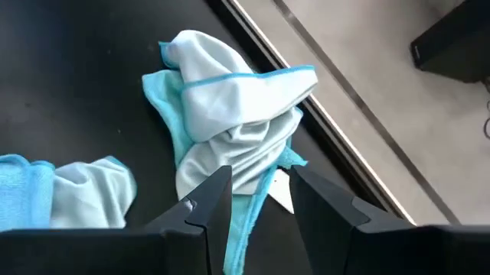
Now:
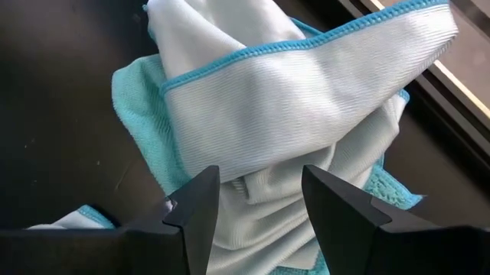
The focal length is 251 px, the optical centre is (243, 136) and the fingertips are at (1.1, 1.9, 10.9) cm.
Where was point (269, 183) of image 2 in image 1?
[239, 133]
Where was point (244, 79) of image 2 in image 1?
[231, 87]
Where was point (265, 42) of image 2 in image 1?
[239, 71]
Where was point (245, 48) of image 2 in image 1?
[231, 73]
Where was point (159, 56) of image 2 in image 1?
[181, 70]
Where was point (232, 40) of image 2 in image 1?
[224, 68]
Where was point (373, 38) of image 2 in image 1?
[286, 79]
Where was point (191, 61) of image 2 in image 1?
[201, 75]
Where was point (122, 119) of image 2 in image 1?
[153, 102]
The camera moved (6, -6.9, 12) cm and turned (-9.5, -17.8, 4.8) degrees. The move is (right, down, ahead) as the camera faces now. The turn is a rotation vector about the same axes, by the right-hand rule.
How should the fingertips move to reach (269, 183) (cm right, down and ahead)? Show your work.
Match in image 1: (239, 133)
Lens distortion: small
Without the rotation = (239, 133) rotated by (9.5, 17.8, -4.8) degrees = (318, 86)
Parallax in y = 86 - 183 = -97 px
Pixels from centre = 86 - 136 = -50 px
Depth = (focal length * move down - pixels from centre * move ahead) / parallax = (251 * (-6.9) - (-50) * 12) / (-97) = (-1731.9 - (-600)) / (-97) = -1131.9 / (-97) = 11.7 cm
Right of the camera = (x - centre x) * depth / focal length = (269 - 243) * 11.7 / 251 = 1.2 cm
Down from the camera = (y - centre y) * depth / focal length = (183 - 136) * 11.7 / 251 = 2.2 cm
From the fingertips = (right, down, depth) - fingertips = (1.2, 2.2, 11.7) - (1.1, 1.9, 10.9) = (0.1, 0.3, 0.8) cm
Is that point where the fingertips would close? maybe
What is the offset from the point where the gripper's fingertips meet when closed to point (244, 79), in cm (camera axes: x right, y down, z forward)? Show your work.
Match in image 1: (231, 87)
Lens distortion: small
Without the rotation = (231, 87) rotated by (9.5, 17.8, -4.8) degrees = (306, 37)
Parallax in x = 306 - 244 = 62 px
Pixels from centre = 306 - 243 = 63 px
Depth = (focal length * move right - pixels from centre * move ahead) / parallax = (251 * 6 - 63 * 12) / 62 = (1506 - 756) / 62 = 750 / 62 = 12.1 cm
Right of the camera = (x - centre x) * depth / focal length = (244 - 243) * 12.1 / 251 = 0.0 cm
Down from the camera = (y - centre y) * depth / focal length = (79 - 136) * 12.1 / 251 = -2.7 cm
From the fingertips = (right, down, depth) - fingertips = (0.0, -2.7, 12.1) - (1.1, 1.9, 10.9) = (-1.1, -4.6, 1.2) cm
Is that point where the fingertips would close? no
